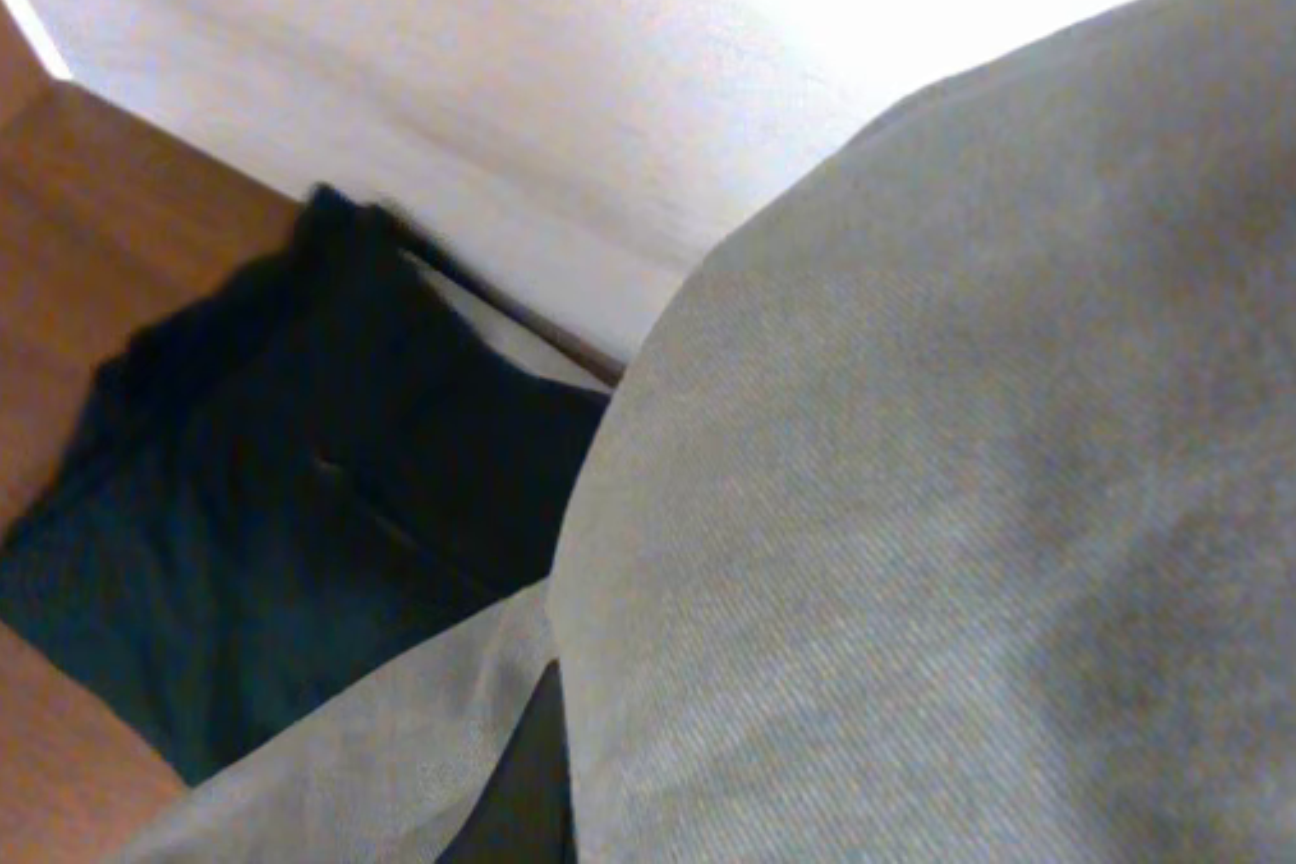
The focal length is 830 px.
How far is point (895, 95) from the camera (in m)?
0.258
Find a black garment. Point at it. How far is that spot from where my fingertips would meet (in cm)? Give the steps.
Where the fingertips would meet: at (615, 702), depth ≈ 9.5 cm
Black garment: at (300, 504), depth ≈ 40.4 cm
Ahead = object depth - fingertip depth = 40.4 - 9.5 = 30.9 cm
Right of the fingertips ≈ -15.7 cm
Down from the fingertips ≈ 1.3 cm
Distance = √(ahead² + right² + down²) = √(30.9² + (-15.7)² + 1.3²) = 34.7 cm
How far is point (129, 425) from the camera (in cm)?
41.1
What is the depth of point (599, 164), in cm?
34.9
